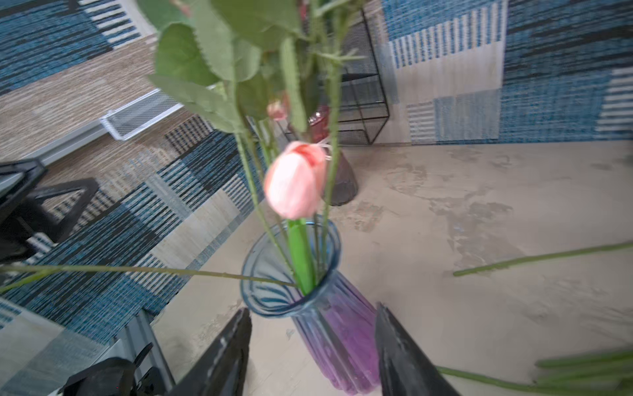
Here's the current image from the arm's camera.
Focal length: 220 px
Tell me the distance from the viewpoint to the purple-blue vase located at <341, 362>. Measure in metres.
The depth is 0.234 metres.
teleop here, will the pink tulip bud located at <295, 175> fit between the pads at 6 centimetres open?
Yes.
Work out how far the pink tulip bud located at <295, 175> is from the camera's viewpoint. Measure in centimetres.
It's roughly 11.1 centimetres from the lens.
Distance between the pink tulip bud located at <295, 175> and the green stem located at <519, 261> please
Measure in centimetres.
About 37.8 centimetres apart.
